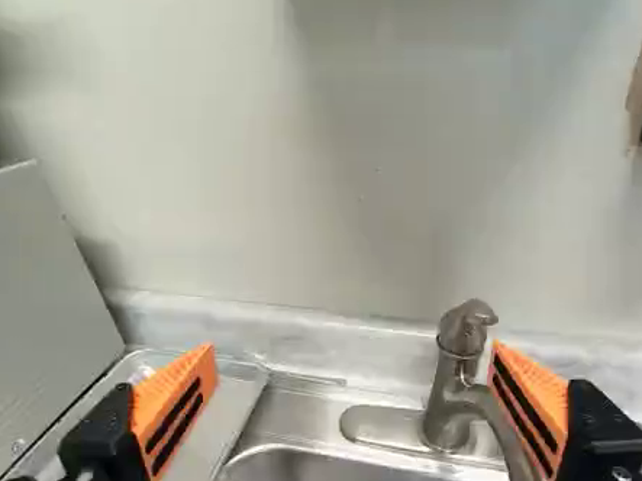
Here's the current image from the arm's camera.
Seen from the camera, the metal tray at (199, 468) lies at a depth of 0.392 meters.
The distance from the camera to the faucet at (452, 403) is 0.324 meters.
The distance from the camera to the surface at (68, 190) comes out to 0.520 meters.
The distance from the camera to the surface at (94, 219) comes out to 0.531 meters.
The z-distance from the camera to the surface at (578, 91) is 0.307 meters.
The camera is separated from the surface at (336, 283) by 0.471 meters.
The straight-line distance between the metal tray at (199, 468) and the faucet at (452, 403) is 0.302 meters.
